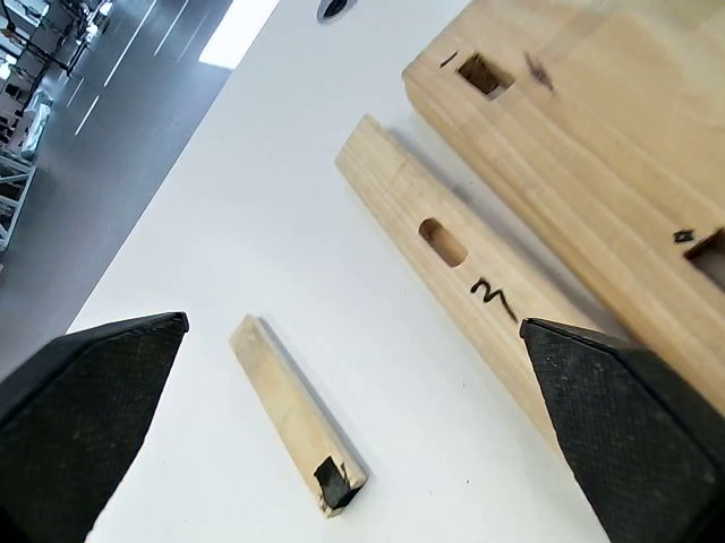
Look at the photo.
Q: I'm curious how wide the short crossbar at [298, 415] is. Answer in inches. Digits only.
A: 1.1
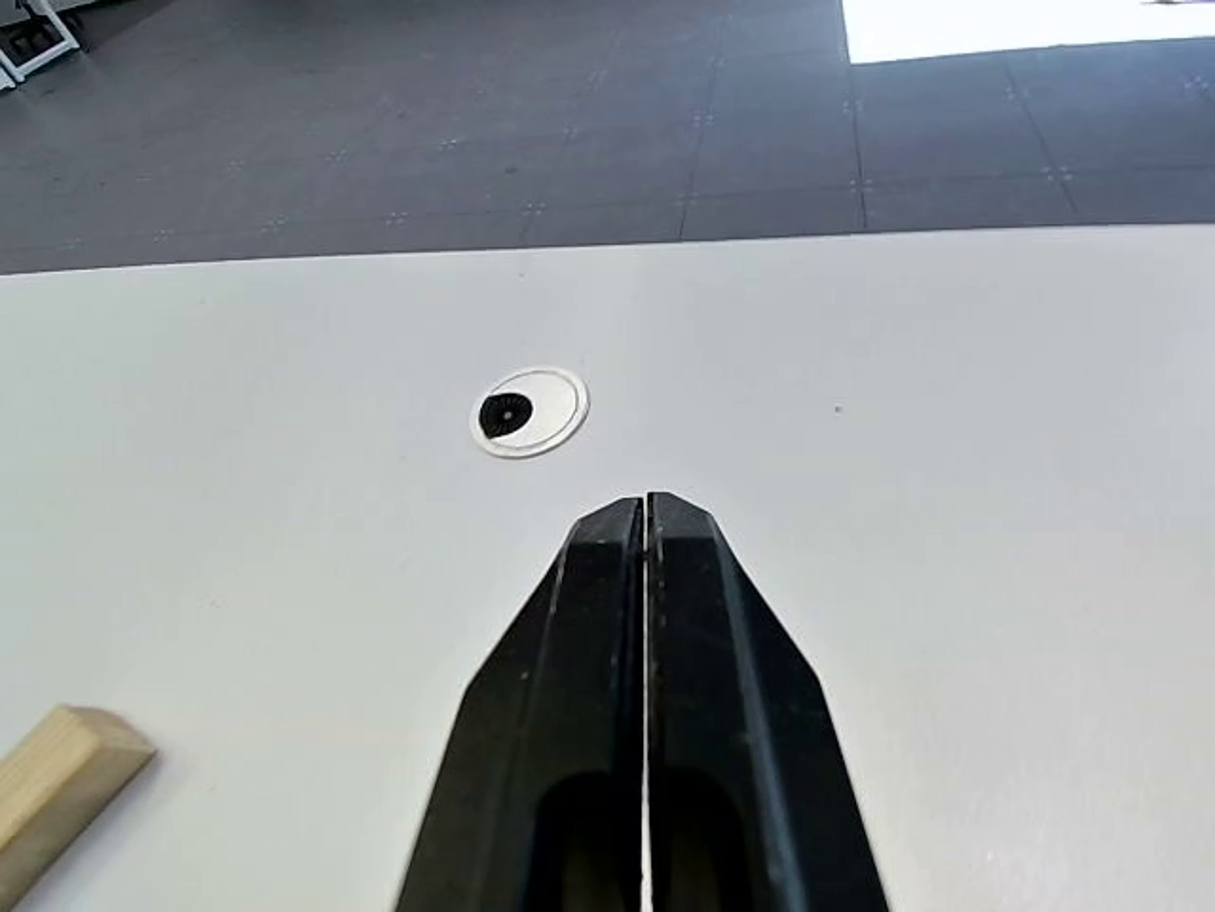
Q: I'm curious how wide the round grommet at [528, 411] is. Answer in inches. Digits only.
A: 2.4
